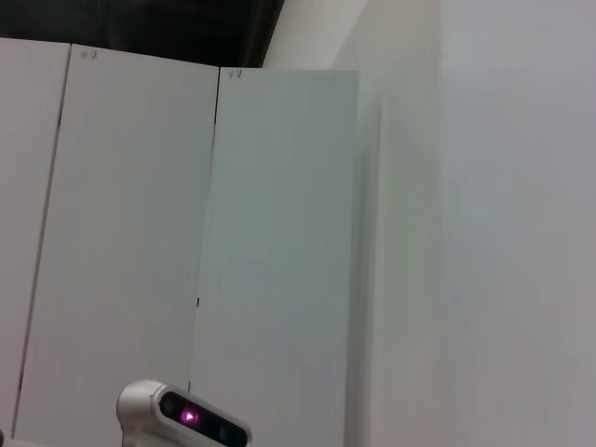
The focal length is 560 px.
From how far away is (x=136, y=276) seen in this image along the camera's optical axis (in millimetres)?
1390

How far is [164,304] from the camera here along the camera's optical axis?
138.5 cm

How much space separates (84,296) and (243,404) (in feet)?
1.556

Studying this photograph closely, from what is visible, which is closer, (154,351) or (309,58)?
(154,351)

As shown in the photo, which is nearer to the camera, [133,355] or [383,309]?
[383,309]

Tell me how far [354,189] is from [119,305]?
64.3 centimetres

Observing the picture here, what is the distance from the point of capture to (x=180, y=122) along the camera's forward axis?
4.551 ft

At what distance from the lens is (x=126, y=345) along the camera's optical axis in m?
1.402

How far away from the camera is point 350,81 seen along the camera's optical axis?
1.368m

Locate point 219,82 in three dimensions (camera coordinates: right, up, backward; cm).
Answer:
(-21.0, 35.4, -140.1)

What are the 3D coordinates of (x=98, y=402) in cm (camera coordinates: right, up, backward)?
(-50.3, -43.4, -139.0)

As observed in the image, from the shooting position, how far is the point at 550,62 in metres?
0.705

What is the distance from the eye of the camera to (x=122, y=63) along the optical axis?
1391 millimetres

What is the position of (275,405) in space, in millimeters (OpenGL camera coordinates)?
(-66, -410, -1288)

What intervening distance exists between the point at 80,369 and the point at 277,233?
59.6 centimetres

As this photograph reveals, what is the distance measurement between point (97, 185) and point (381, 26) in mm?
775

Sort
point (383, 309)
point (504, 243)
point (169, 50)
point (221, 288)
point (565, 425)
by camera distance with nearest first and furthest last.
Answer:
point (565, 425), point (504, 243), point (383, 309), point (221, 288), point (169, 50)

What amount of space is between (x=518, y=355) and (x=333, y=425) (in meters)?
0.630

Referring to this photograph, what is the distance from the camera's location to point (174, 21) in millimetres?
3820

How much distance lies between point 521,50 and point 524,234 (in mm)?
253

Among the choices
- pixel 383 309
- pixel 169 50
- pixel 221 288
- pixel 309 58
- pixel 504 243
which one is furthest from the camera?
pixel 169 50

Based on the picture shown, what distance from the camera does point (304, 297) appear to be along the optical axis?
1.284m
